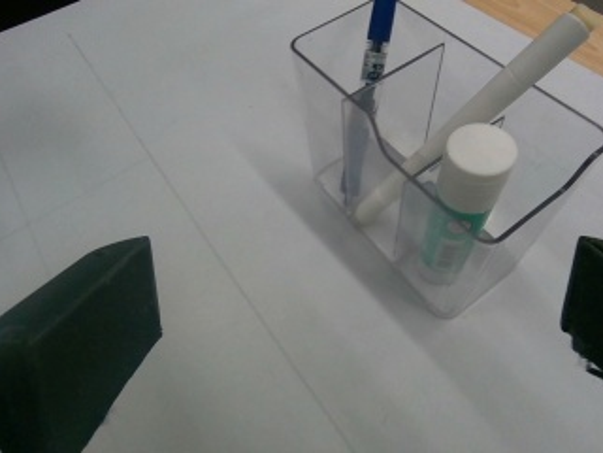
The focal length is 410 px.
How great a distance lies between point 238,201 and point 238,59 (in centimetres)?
14.8

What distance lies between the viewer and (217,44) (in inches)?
14.29

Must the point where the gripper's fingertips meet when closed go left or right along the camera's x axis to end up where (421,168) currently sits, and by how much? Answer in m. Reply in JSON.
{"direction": "right", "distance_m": 0.038}

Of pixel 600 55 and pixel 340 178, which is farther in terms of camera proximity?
pixel 600 55

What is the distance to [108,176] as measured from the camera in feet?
0.976

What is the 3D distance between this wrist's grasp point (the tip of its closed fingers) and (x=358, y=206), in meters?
0.119

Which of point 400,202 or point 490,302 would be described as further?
point 490,302

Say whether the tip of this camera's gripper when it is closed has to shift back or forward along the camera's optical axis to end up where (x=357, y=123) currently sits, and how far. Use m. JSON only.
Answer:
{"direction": "forward", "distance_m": 0.059}

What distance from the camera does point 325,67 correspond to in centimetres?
20.9

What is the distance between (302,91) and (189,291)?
0.130 metres

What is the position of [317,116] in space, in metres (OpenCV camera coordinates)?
(0.008, -0.056, 0.206)

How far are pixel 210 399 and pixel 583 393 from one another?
182 mm

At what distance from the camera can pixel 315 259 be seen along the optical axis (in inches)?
9.53

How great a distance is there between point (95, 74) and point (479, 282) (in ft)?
1.152

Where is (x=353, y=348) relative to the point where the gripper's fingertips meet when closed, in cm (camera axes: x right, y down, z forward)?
(1.3, 5.5, 10.1)

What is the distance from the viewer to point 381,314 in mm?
220

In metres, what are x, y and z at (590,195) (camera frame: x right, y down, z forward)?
(0.177, -0.019, 0.240)

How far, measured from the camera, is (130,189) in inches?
11.36

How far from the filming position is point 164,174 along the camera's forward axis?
0.292 metres

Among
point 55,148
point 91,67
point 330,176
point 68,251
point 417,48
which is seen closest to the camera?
point 417,48

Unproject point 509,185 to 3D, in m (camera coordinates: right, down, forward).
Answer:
(0.104, -0.020, 0.198)

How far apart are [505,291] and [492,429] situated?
71 millimetres

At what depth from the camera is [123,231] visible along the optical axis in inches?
10.67

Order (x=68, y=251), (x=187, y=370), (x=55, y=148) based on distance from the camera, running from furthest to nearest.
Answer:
(x=55, y=148)
(x=68, y=251)
(x=187, y=370)

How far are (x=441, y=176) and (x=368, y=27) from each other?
9.6cm

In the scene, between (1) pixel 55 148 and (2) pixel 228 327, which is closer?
(2) pixel 228 327

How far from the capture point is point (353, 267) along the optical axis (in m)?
0.237
